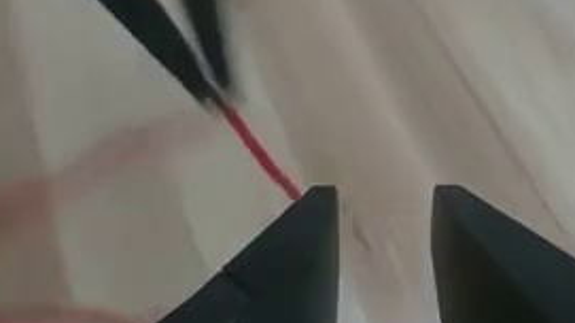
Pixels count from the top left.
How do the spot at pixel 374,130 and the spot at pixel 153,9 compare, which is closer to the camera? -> The spot at pixel 153,9.
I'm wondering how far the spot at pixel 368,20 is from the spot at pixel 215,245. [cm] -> 11.6 centimetres.
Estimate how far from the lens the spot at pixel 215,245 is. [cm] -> 24.2 centimetres.
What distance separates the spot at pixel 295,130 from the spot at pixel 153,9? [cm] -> 11.1 centimetres.
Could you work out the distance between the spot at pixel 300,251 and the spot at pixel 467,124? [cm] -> 19.7 centimetres.
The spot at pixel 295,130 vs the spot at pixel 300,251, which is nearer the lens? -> The spot at pixel 300,251.
